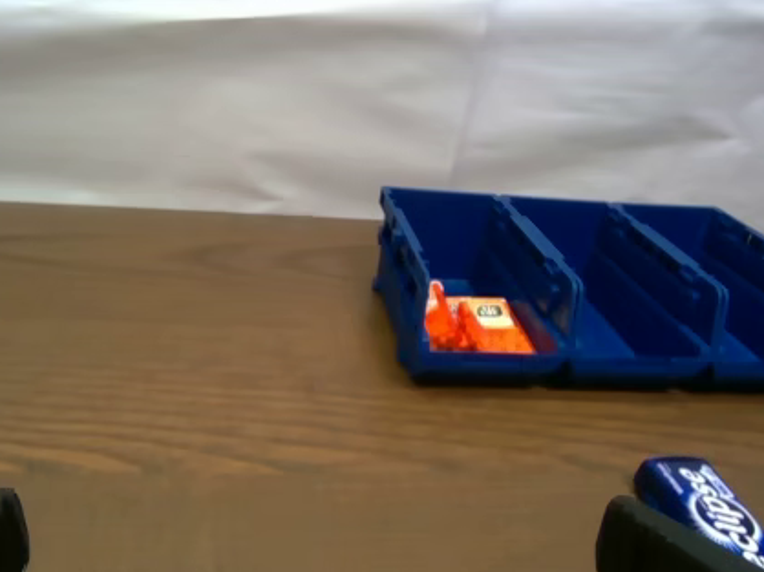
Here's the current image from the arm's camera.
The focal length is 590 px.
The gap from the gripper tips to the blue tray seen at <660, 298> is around 42.1 cm.
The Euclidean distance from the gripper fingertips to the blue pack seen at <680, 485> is 29.1 cm.
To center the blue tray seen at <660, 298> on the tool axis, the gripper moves 23.9 cm to the right and 10.7 cm down.
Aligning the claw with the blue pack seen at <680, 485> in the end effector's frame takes 18.6 cm to the right and 14.1 cm down.
